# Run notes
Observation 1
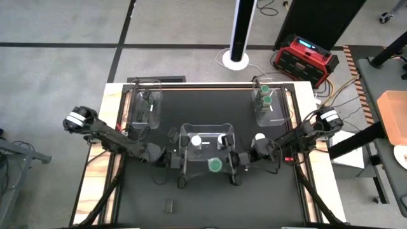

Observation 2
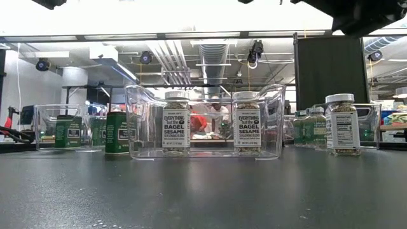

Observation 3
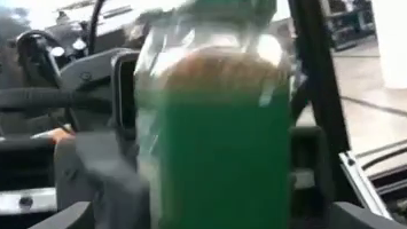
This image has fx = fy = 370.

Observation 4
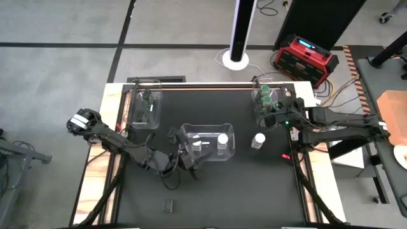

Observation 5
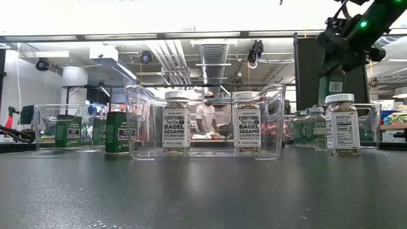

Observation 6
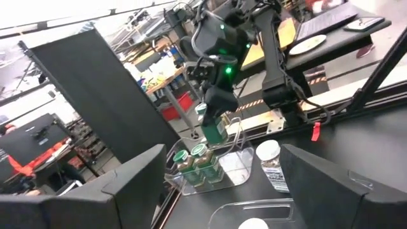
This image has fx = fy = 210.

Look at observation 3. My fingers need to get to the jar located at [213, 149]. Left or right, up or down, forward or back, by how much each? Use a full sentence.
The TCP reaches the jar located at [213, 149] after a tool-frame translation of 0.0 centimeters to the left, 1.9 centimeters up and 0.7 centimeters forward.
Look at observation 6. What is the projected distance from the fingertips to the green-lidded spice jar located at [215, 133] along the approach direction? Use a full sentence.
The axial distance from the jaws to the green-lidded spice jar located at [215, 133] is 33.9 centimeters.
